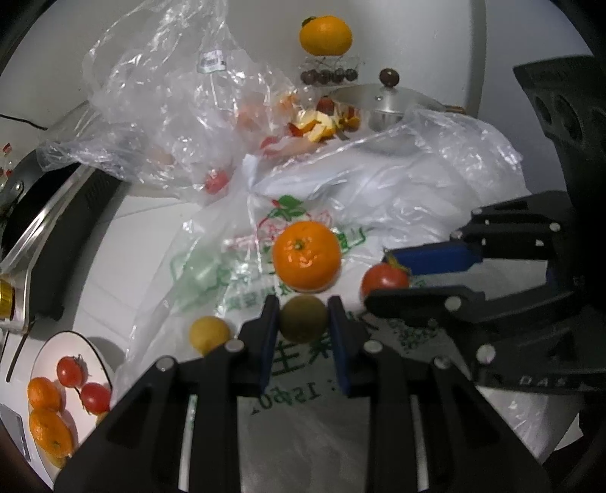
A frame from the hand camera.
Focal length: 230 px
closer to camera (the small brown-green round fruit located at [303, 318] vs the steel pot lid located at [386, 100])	small brown-green round fruit
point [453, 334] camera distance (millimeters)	71
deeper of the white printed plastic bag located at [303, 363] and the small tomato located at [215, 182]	small tomato
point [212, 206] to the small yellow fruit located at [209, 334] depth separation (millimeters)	44
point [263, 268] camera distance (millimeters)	164
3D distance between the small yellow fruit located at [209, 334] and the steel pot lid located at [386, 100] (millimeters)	298
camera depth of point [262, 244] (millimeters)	165
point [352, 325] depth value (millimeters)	95
